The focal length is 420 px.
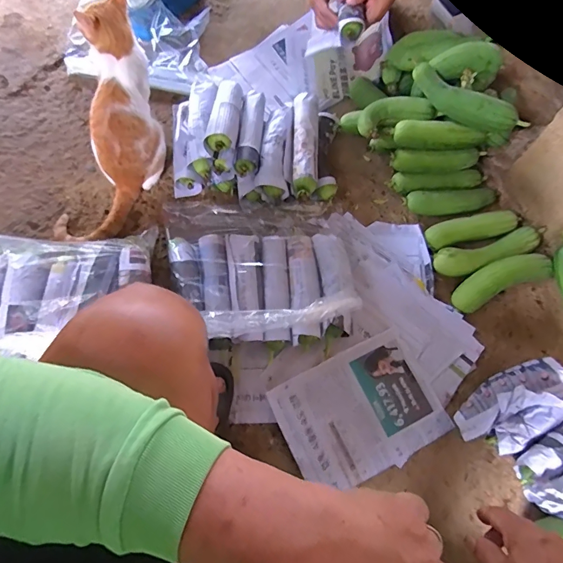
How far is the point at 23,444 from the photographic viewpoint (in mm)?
218

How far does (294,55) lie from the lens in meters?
1.006

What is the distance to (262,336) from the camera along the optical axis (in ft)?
2.378

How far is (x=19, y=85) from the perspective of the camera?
0.967 metres

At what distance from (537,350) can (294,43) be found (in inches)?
33.93

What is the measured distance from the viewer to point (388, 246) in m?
0.848

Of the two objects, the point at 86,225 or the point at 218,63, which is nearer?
the point at 86,225

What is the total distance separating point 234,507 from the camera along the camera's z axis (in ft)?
0.696

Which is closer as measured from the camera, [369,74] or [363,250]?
[363,250]

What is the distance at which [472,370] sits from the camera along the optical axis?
0.761 m

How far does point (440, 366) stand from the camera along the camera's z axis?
0.763 meters

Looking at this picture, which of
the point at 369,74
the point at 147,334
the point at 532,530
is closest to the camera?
the point at 147,334

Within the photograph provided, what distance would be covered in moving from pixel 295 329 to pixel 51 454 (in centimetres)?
52.4

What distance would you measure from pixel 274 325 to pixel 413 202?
0.408m

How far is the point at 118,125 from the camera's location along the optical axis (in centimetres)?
71.1

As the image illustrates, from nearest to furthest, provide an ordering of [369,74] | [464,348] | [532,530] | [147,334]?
[147,334] → [532,530] → [464,348] → [369,74]

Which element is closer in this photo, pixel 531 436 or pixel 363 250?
pixel 531 436

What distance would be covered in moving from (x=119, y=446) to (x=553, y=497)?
66.3cm

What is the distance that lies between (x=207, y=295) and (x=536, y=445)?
0.602 metres

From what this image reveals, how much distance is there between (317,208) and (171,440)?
0.685 metres

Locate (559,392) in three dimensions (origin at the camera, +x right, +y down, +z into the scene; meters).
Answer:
(0.459, 0.183, 0.690)

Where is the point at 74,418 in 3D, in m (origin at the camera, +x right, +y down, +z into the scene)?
(-0.114, 0.075, 0.230)

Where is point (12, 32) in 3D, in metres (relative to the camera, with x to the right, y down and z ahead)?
(-0.664, -0.616, 1.032)
